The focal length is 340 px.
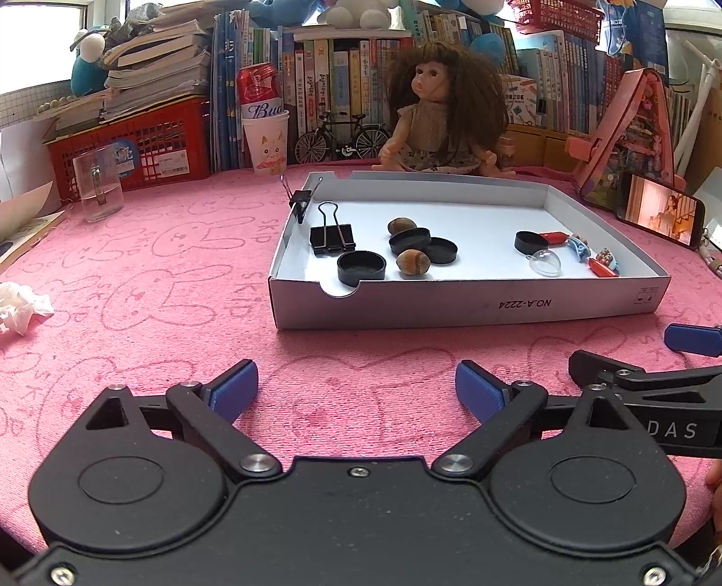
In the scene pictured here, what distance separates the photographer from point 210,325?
0.20 metres

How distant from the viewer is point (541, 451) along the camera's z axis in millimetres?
57

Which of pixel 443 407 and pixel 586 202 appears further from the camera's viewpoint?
pixel 586 202

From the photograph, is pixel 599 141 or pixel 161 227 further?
pixel 599 141

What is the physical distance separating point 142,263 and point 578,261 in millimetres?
407

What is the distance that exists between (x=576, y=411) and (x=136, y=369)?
0.679ft

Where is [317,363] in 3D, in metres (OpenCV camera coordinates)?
(-0.022, 0.041, 0.173)

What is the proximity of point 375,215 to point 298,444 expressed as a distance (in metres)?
0.25

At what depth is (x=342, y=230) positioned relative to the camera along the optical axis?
10.64 inches

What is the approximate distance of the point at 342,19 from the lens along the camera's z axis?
1.567 ft

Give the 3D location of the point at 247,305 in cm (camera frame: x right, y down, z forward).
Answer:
(-7.4, 1.4, 21.4)

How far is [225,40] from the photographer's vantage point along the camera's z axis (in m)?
0.42

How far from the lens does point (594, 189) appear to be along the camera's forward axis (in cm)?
41.1

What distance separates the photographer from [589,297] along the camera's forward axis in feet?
0.60

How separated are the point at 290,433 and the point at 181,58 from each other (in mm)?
581

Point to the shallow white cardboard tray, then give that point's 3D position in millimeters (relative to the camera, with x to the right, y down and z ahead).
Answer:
(451,304), at (52, 11, 186)

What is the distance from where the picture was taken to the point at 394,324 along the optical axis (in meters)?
0.19

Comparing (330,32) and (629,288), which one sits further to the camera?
(330,32)

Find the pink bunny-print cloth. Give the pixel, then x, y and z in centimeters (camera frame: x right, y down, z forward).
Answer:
(134, 289), at (-18.0, 0.4, 22.7)

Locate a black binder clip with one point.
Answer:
(332,237)
